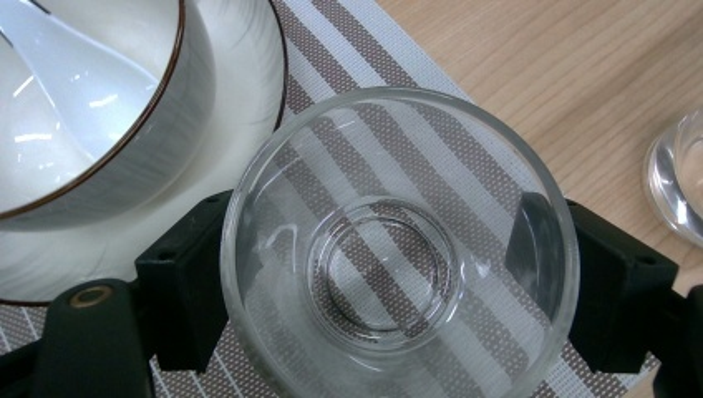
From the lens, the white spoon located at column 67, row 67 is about 143 mm away.
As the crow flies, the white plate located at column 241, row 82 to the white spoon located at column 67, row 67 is 69 mm.
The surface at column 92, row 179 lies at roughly 102 mm from the camera.
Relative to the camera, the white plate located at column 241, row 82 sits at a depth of 179 mm.
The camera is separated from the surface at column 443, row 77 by 179 mm.
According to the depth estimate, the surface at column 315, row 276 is 147 mm from the camera.
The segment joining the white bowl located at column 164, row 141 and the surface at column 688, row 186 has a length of 205 mm.
